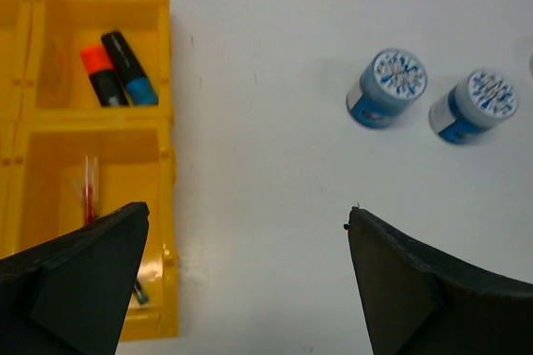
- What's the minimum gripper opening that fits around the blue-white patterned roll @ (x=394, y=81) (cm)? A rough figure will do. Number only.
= 6
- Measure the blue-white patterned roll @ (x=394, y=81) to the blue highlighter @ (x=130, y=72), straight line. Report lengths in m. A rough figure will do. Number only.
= 0.28
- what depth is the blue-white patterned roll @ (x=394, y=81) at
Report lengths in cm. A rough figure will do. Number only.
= 40
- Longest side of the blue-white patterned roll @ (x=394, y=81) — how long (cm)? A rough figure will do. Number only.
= 9
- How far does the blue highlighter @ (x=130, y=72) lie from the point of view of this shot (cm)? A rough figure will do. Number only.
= 39
